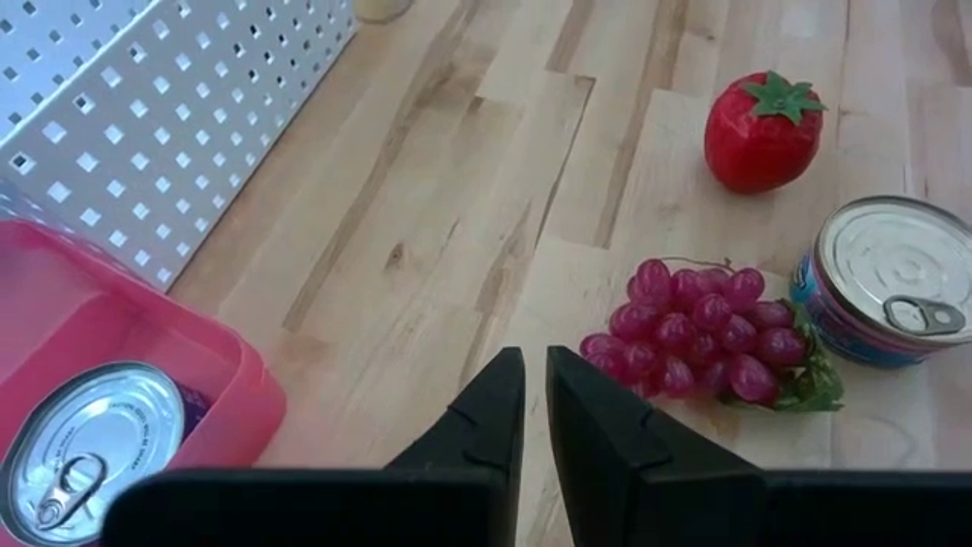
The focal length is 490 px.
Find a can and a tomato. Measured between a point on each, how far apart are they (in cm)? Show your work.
Can: pixel (883, 274), depth ≈ 24.6 cm
Tomato: pixel (764, 123), depth ≈ 27.7 cm
Difference in the image plane ≈ 9.6 cm
Depth difference = 27.7 - 24.6 = 3.1 cm
Distance = √(difference in the image plane² + depth difference²) = √(9.6² + 3.1²) = 10.1 cm
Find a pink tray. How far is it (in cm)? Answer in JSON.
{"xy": [85, 318], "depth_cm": 30.6}
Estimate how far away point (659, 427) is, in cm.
6.8
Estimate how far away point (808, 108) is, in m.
0.277
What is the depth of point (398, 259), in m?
0.315
